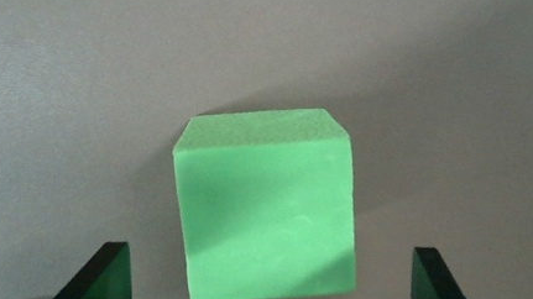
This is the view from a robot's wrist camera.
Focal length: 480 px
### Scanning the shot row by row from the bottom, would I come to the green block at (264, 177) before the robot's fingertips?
No.

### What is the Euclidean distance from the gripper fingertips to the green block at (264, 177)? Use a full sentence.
The gap from the gripper tips to the green block at (264, 177) is around 3 cm.

